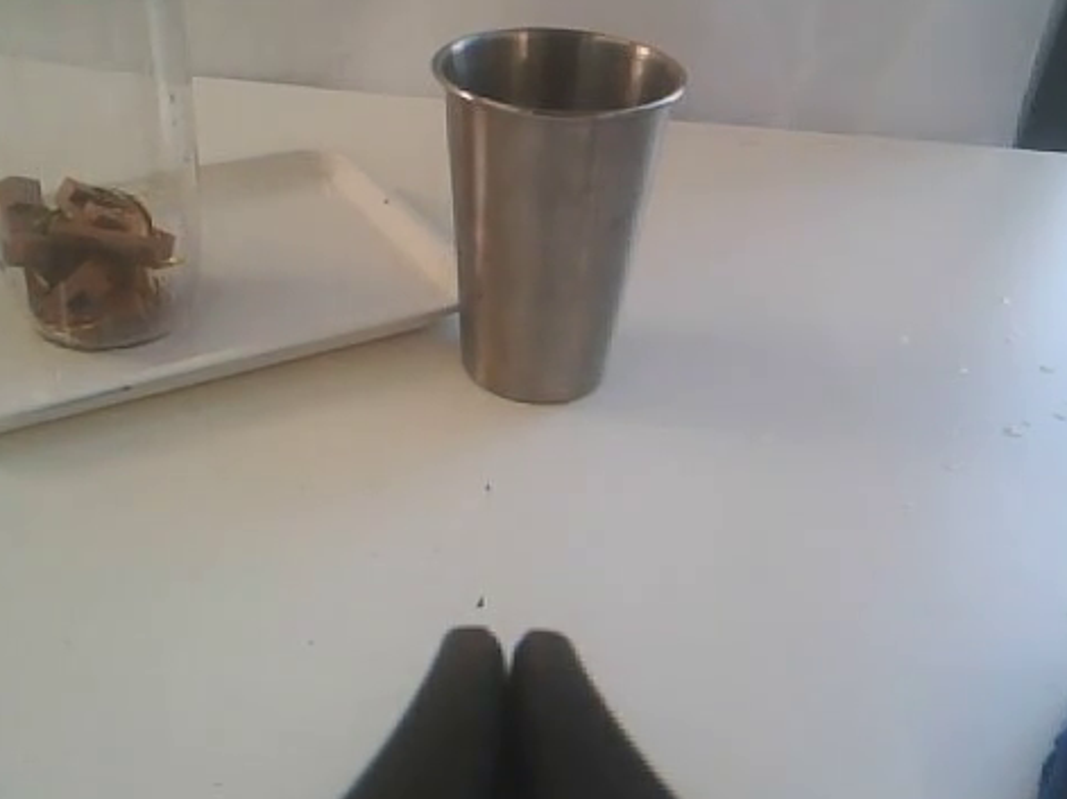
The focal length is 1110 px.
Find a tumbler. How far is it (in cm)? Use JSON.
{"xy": [553, 209], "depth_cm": 38.3}
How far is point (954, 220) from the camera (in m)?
0.62
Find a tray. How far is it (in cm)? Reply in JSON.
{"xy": [304, 256], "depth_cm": 55.2}
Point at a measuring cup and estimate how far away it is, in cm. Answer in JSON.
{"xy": [69, 141], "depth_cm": 39.9}
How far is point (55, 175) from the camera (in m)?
0.41
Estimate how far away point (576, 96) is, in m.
0.43
